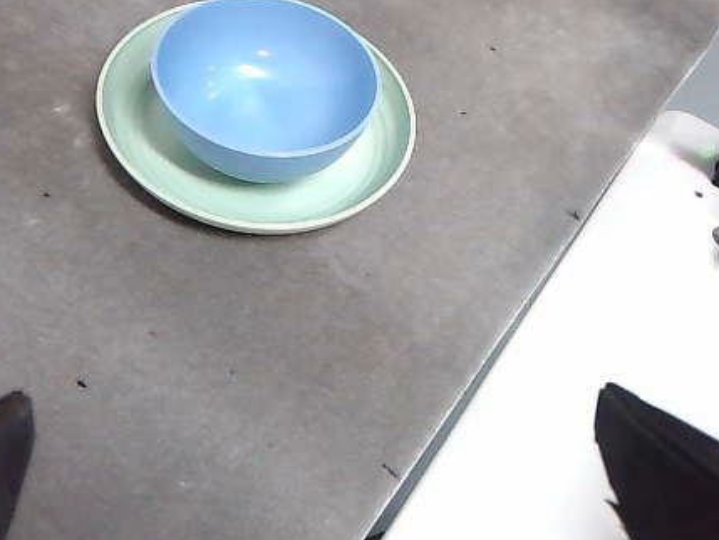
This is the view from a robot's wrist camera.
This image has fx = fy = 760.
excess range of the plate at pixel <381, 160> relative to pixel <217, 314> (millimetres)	84
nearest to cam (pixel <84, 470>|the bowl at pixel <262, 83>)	pixel <84, 470>
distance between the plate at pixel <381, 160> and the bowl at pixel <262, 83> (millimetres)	95
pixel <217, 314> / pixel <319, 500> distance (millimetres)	111
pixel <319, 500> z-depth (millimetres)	370
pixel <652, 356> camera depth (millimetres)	453
